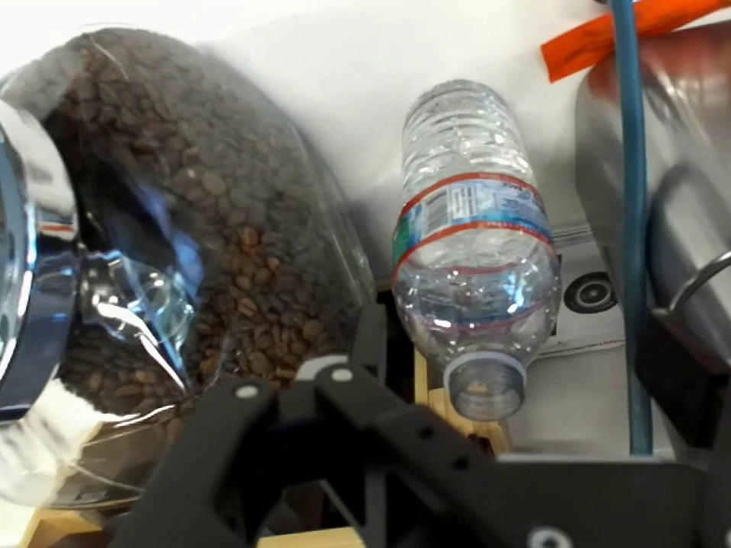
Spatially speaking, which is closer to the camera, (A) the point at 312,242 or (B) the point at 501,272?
(B) the point at 501,272

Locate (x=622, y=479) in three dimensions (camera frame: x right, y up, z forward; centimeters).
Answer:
(4.2, -3.4, 8.8)

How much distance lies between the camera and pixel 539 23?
11.28 inches

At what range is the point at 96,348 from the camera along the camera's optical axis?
21.6 cm

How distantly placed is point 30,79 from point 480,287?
7.61 inches

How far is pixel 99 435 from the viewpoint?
0.23 metres

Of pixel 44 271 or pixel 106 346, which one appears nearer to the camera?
pixel 44 271

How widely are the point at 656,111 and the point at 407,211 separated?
0.12m

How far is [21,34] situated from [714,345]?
1.164 ft

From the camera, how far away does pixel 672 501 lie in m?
0.08

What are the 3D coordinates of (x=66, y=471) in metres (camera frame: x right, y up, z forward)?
(-0.123, -0.082, 0.241)

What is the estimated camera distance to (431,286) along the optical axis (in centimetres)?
21.1

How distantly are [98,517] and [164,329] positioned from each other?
0.22 m

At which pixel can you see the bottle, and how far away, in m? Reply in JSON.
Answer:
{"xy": [474, 221], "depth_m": 0.214}

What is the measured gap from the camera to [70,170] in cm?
21.5

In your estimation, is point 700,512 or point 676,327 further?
point 676,327

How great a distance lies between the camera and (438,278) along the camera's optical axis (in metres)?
0.21

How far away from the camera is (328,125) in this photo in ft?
1.10
